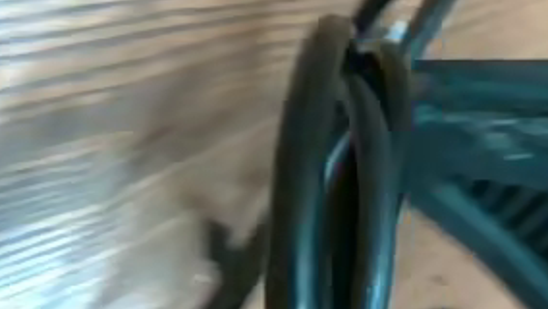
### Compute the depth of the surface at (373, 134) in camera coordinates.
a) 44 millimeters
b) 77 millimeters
b)

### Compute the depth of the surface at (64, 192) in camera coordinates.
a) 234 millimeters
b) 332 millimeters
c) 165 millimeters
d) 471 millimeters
a)

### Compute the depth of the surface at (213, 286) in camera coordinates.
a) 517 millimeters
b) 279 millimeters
b)

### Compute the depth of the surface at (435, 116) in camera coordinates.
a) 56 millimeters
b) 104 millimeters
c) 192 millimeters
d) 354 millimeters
b)

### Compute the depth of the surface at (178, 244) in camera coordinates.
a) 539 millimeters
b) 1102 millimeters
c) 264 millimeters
c)

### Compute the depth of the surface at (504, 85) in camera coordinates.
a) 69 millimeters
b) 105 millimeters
b)

